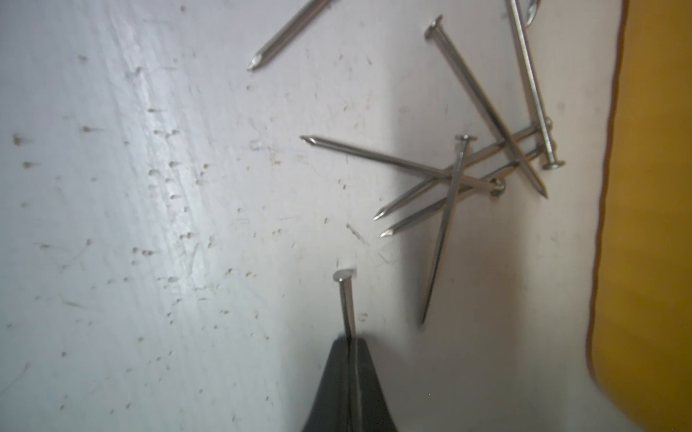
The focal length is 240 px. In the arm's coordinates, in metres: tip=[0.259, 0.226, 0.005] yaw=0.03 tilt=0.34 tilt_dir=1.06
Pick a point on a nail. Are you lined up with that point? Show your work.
Nail: at (436, 32)
Going straight down, the gripper lands at: (348, 351)
Offset right in the picture ~ 0.027 m
Offset up in the picture ~ 0.107 m
Picture right, in the arm's axes = (cos(yaw), sin(yaw)) = (cos(0.03), sin(0.03)) = (1.000, 0.030)
Picture up, in the arm's axes = (-sin(yaw), cos(yaw)) = (-0.030, 1.000)
Move = offset right * picture right + offset up * picture up = 0.027 * (1.000, 0.030) + 0.107 * (-0.030, 1.000) = (0.024, 0.108) m
New position = tip + move = (0.259, 0.226) + (0.024, 0.108) = (0.283, 0.334) m
Distance to move = sqrt(0.024**2 + 0.108**2) = 0.111 m
Lined up (within 0.02 m)? 0.111 >= 0.02, so no
